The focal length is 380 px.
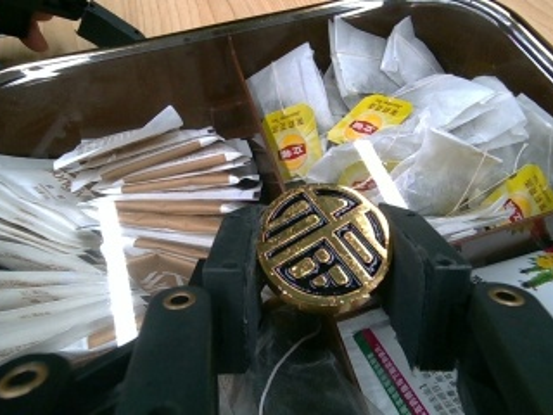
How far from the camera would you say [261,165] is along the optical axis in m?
0.168

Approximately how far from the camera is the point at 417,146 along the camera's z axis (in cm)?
14.0

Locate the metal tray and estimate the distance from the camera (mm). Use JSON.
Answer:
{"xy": [26, 73], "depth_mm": 157}

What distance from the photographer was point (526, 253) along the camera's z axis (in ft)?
0.478

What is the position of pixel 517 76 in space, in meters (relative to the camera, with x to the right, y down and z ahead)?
(0.108, -0.059, 0.164)

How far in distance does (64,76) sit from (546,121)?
203mm

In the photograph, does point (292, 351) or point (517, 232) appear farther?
point (517, 232)

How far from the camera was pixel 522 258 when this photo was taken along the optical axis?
14.3 centimetres

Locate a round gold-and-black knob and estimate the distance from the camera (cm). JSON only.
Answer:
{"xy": [322, 248], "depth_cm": 8.1}

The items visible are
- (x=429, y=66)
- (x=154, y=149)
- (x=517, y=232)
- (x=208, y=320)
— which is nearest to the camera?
(x=208, y=320)

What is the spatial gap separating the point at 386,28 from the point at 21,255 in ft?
0.610

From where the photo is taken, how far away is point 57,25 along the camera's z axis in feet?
0.914

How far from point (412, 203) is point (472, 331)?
81 millimetres

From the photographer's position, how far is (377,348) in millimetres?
129

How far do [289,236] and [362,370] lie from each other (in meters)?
0.069

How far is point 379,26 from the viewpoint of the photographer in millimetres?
186

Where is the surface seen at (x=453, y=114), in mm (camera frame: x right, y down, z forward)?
(71, -37, 148)

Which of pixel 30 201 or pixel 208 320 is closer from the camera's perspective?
pixel 208 320

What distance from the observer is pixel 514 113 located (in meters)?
0.147
